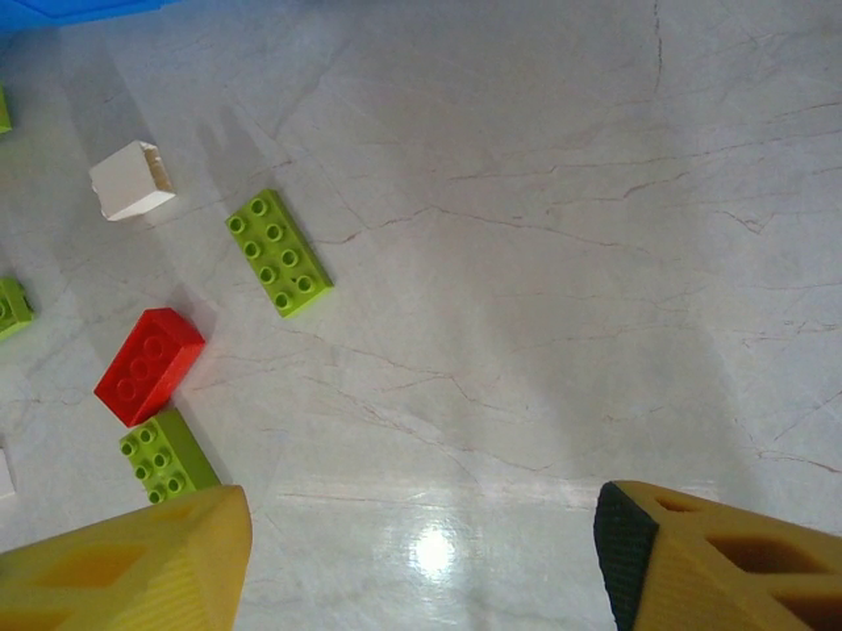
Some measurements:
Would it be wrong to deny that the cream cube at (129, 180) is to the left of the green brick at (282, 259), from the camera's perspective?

yes

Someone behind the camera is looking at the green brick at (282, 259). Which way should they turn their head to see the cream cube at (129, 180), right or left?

left

